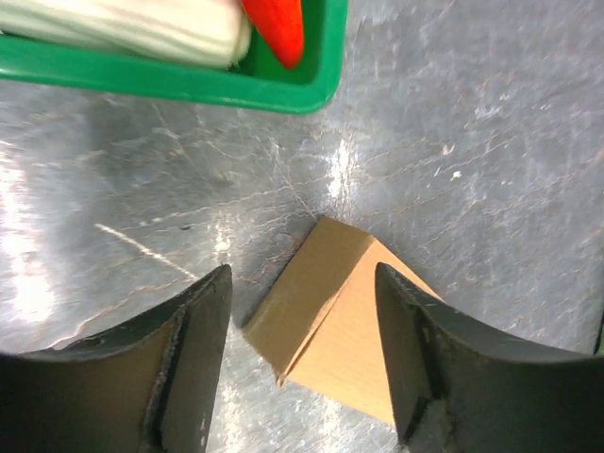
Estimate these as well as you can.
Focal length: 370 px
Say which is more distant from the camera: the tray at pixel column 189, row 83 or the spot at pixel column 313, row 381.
the spot at pixel column 313, row 381
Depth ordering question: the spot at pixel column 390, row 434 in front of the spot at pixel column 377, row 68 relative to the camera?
no
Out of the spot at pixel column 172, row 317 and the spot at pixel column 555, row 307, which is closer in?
the spot at pixel column 172, row 317
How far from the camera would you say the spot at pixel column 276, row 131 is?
8.4 in
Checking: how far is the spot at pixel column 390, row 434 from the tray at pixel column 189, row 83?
13.9 in
